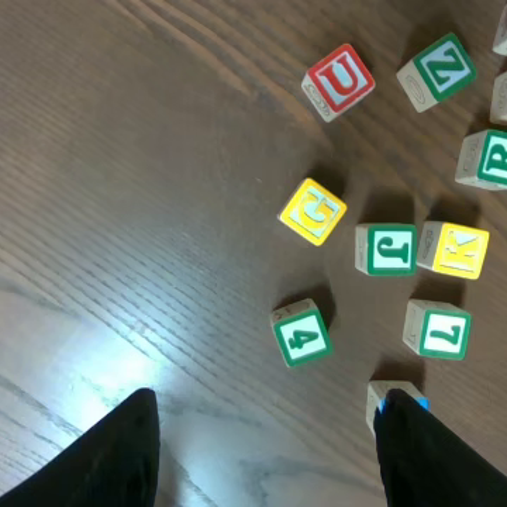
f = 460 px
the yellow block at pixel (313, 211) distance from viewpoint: 27 centimetres
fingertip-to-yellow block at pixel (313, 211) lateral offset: Right by 3 centimetres
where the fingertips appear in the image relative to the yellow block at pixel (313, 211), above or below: Below
